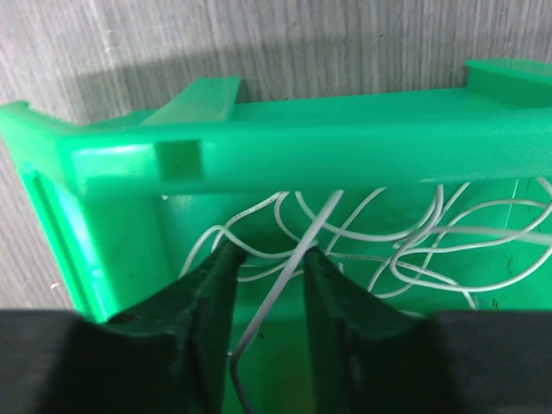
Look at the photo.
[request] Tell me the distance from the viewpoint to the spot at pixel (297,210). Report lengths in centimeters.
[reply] approximately 14.6 cm
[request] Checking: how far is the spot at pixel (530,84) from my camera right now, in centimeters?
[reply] approximately 9.4 cm
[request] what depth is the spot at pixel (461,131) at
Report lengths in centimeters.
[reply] approximately 5.7 cm
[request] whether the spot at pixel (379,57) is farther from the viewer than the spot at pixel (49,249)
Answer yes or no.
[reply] no
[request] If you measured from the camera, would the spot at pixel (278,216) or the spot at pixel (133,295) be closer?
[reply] the spot at pixel (133,295)
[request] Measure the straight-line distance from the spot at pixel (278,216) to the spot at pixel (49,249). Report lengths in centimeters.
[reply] approximately 9.4 cm
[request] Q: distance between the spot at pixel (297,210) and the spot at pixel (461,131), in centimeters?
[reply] approximately 9.2 cm
